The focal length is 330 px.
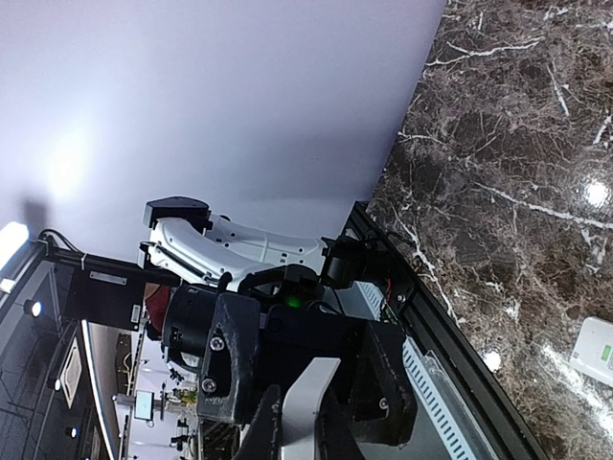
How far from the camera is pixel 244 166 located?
67.4 centimetres

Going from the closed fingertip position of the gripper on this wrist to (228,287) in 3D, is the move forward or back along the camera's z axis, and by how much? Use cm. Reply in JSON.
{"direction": "forward", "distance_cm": 24.2}

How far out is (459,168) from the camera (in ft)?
1.54

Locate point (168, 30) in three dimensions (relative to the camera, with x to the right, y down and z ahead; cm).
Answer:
(-24.4, -37.8, 50.7)

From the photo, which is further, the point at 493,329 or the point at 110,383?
the point at 110,383

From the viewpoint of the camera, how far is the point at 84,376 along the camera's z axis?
3.94 meters

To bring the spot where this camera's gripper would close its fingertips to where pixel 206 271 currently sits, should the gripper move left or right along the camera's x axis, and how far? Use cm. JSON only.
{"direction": "left", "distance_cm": 10.3}

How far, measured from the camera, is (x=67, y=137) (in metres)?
0.55

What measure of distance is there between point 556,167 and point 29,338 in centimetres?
464.2

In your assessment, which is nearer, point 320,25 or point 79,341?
point 320,25

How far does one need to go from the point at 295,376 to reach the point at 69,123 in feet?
2.21

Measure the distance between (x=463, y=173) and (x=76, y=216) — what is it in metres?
0.79

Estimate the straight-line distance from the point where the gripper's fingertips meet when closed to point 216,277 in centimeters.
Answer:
27.0

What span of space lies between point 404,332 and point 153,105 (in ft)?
2.06

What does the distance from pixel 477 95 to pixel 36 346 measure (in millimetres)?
4733

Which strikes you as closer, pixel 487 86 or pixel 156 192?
pixel 487 86

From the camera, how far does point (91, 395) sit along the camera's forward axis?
3.97 m

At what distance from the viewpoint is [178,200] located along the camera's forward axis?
1.561ft

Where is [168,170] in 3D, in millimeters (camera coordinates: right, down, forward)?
(-271, -127, 643)

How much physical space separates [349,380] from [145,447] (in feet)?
12.27

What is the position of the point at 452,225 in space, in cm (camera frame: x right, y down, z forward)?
(23.8, -0.8, 46.7)

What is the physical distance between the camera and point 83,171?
1.961 ft

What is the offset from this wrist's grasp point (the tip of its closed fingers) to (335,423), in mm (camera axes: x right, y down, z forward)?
(9, -6, -24)

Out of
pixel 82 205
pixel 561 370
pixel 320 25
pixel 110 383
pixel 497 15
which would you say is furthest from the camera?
pixel 110 383

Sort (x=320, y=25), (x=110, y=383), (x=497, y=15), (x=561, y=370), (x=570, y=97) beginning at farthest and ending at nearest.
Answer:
(x=110, y=383) > (x=320, y=25) > (x=497, y=15) > (x=570, y=97) > (x=561, y=370)

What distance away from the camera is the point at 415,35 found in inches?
23.37

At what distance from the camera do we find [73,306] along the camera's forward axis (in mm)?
756
